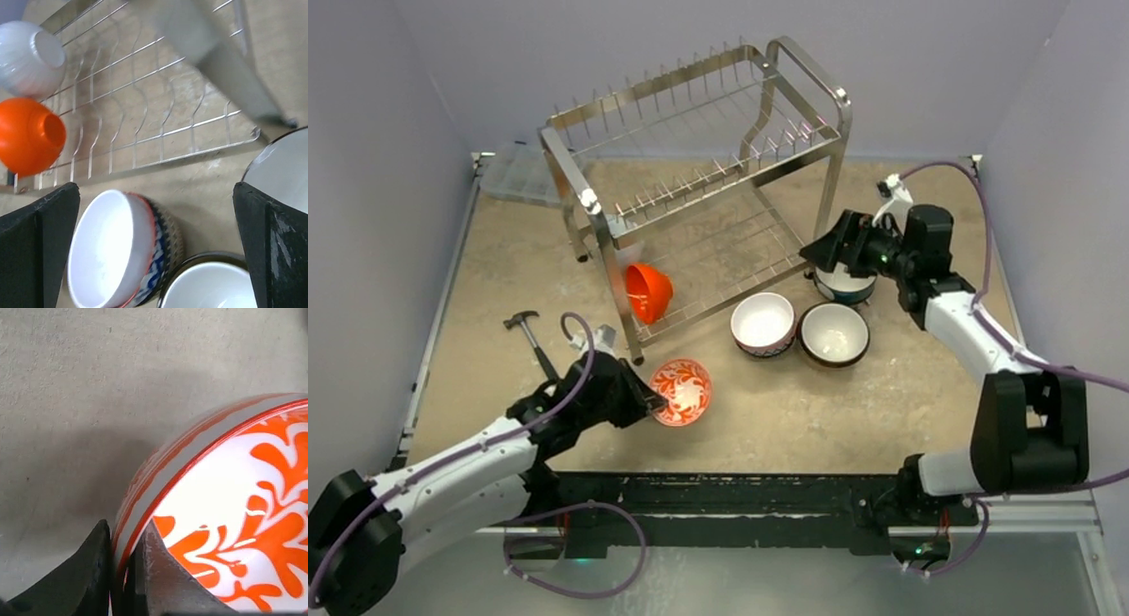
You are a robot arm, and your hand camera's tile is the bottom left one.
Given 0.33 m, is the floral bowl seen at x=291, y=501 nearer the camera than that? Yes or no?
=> yes
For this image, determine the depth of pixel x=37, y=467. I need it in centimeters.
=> I'd estimate 15.3 cm.
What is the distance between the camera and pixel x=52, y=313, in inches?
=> It's about 5.4 in away.
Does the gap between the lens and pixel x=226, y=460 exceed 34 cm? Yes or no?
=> no
